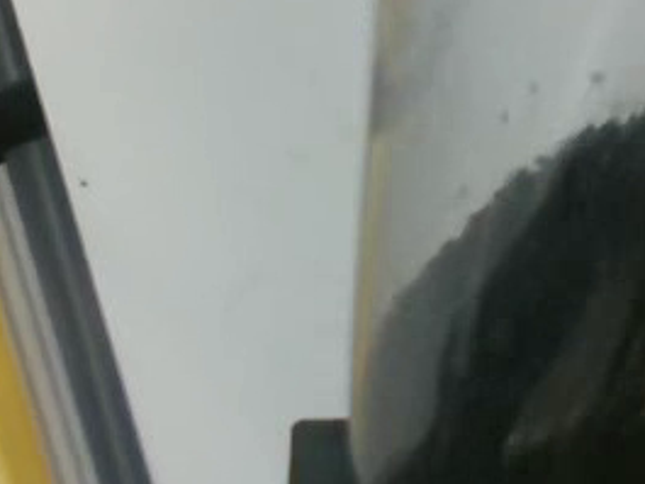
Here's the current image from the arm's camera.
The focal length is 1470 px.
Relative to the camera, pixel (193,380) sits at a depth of 542 mm.
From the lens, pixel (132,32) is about 468 mm away.
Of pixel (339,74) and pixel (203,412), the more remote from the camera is pixel (203,412).
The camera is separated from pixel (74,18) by 491 mm.
